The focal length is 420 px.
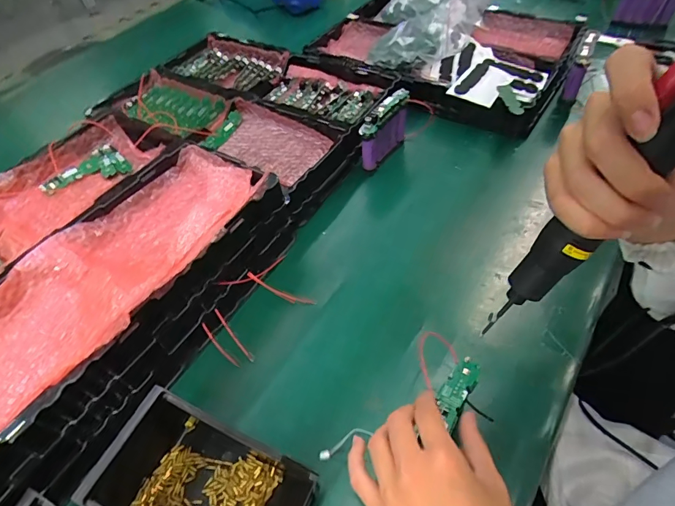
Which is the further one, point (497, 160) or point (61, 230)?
point (497, 160)

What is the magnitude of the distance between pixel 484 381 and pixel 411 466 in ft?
0.68

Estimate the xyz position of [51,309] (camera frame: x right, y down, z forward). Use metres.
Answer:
(-0.303, 0.059, 0.443)

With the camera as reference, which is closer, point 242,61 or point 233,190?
point 233,190

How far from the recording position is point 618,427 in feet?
1.73

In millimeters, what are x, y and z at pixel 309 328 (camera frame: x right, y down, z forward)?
(-34, 92, 507)

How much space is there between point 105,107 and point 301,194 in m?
0.42

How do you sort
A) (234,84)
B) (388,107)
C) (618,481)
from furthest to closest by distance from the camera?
(234,84) > (388,107) > (618,481)

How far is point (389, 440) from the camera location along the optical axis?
30.7cm

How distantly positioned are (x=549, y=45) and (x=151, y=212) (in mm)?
685

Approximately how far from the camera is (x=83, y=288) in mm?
442

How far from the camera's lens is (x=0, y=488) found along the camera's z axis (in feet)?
1.14

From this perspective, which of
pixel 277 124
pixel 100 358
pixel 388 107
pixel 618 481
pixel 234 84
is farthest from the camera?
pixel 234 84

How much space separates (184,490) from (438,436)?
0.873 feet

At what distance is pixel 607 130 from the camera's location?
212mm

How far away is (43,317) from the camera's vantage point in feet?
1.44

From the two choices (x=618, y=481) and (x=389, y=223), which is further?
(x=389, y=223)

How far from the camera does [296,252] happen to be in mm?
559

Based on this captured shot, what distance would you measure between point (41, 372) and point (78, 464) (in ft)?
0.31

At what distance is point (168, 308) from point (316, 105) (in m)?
0.43

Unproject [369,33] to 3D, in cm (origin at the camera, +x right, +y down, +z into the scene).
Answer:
(6.0, -42.0, 80.1)

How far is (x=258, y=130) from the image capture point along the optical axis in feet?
2.28

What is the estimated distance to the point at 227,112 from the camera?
711 millimetres
